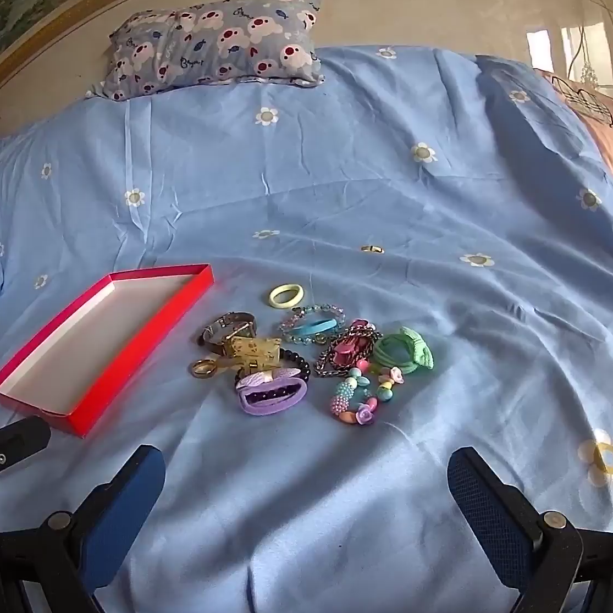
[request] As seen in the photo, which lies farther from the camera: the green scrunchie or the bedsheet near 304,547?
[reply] The green scrunchie.
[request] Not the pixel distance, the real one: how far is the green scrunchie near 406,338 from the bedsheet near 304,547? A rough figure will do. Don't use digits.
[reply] Seventeen centimetres.
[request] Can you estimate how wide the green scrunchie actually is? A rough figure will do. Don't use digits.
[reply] Four centimetres.
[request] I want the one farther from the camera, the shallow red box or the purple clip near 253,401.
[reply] The shallow red box.
